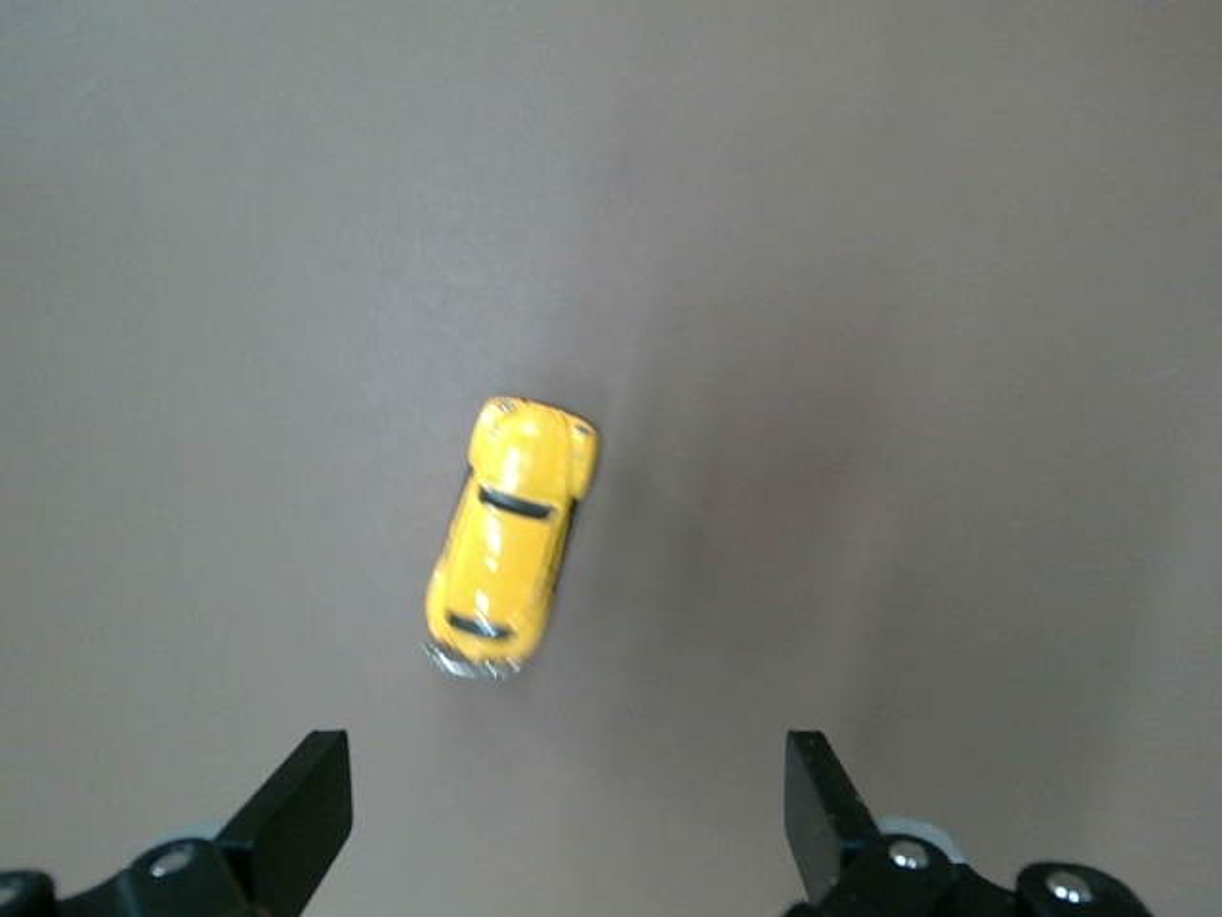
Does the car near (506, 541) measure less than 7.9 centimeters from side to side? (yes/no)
Yes
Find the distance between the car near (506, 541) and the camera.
Approximately 27.7 centimeters
